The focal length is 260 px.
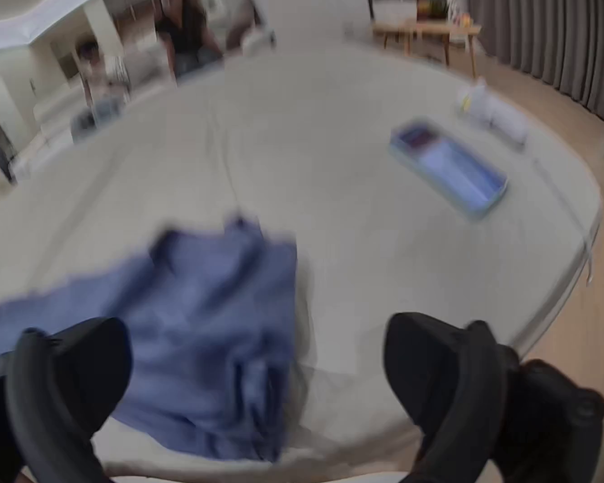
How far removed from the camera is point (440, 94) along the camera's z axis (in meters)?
0.355

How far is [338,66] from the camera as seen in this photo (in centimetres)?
51.7

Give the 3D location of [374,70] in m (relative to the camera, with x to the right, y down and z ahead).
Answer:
(0.174, -0.357, 0.462)

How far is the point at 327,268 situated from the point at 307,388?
0.327 feet

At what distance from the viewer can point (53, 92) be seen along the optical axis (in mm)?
3148

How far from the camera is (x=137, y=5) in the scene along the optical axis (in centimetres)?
282.9

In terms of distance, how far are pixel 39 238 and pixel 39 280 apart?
14.9 centimetres

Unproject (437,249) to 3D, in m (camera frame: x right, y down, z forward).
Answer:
(0.121, 0.011, 0.213)

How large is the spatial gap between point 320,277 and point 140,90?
2365 millimetres

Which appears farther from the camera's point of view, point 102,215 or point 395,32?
point 395,32

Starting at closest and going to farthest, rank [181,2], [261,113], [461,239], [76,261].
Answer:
1. [461,239]
2. [76,261]
3. [261,113]
4. [181,2]

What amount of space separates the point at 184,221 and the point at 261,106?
29.4cm

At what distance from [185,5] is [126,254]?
189.7 cm

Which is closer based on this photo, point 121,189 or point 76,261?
point 76,261

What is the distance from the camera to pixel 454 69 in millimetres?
1581

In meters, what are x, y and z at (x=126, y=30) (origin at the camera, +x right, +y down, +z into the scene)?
(-3.456, -4.289, 3.131)

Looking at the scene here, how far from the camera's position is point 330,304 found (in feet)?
0.670

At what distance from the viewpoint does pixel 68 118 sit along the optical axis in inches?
62.82

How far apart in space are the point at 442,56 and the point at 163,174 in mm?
2592

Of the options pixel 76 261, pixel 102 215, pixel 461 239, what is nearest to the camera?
pixel 461 239

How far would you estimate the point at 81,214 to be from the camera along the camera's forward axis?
1.129 feet

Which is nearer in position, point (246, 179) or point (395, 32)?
point (246, 179)

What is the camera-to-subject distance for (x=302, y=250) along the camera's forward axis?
0.237 meters
